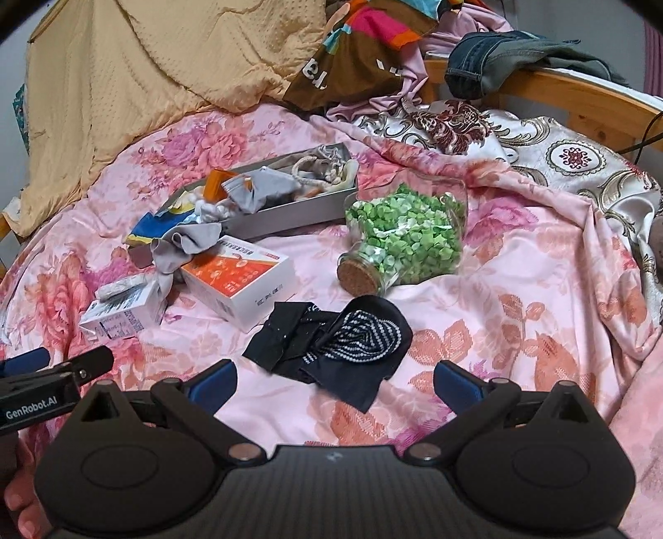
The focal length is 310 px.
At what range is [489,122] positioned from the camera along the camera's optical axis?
372 mm

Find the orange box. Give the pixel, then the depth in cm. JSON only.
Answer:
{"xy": [240, 276], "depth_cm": 28.3}

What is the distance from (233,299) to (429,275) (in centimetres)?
18.4

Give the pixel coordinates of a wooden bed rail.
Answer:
(576, 93)

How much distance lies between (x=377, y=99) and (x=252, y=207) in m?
0.419

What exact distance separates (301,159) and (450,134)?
0.764 ft

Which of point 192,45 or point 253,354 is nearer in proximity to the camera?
point 253,354

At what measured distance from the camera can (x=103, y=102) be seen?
1.998ft

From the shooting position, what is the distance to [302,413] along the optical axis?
19.5 centimetres

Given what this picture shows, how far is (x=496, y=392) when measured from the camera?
0.255 feet

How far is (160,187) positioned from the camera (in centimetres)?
60.5

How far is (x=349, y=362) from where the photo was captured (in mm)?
229

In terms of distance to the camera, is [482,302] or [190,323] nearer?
[482,302]

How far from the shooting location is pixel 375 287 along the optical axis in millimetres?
267

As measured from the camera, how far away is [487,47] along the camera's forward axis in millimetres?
353

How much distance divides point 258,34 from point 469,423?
114.0 centimetres

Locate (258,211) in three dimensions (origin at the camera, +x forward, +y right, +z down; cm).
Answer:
(35.9, -9.4, -9.2)

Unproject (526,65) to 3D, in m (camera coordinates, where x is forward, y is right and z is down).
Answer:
(0.330, 0.314, -0.365)

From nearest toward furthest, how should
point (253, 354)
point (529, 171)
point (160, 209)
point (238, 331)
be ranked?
point (253, 354) → point (238, 331) → point (529, 171) → point (160, 209)
